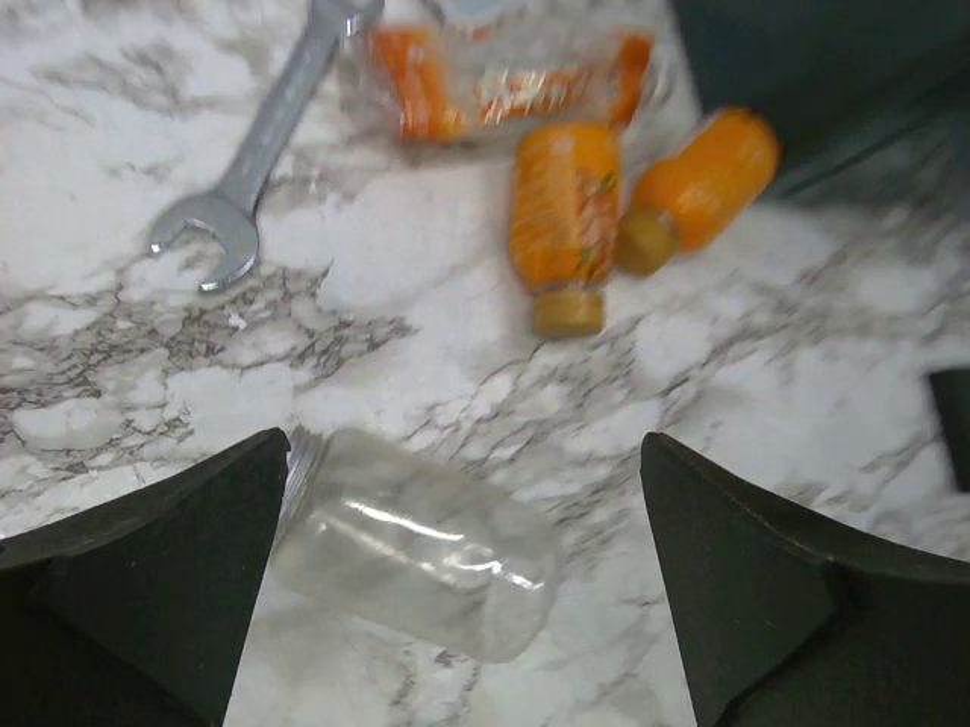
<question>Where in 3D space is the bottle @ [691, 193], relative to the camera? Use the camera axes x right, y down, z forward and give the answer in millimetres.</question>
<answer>[122, -107, 357]</answer>
